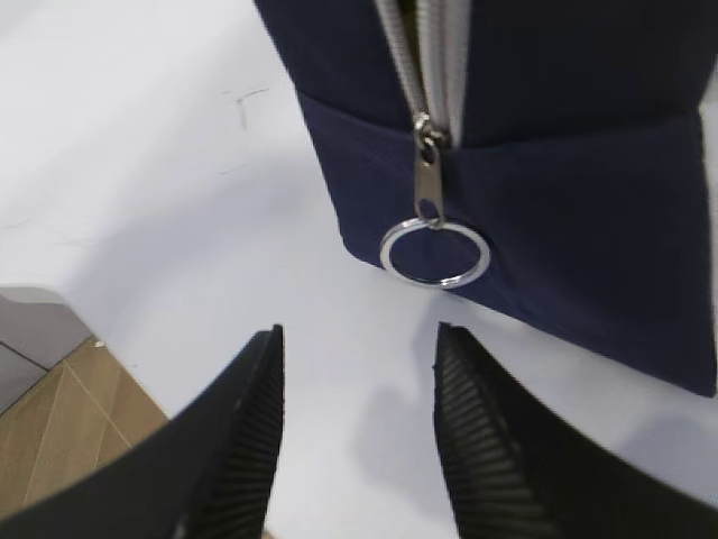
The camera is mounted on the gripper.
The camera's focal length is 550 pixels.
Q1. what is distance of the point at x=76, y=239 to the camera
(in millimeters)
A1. 306 mm

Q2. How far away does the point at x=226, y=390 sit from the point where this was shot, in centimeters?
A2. 9.0 cm

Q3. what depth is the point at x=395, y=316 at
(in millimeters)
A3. 218 mm

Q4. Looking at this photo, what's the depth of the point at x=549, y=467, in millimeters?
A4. 70 mm

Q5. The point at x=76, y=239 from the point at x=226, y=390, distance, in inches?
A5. 10.1 in

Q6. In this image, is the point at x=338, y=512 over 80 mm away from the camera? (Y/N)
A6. Y

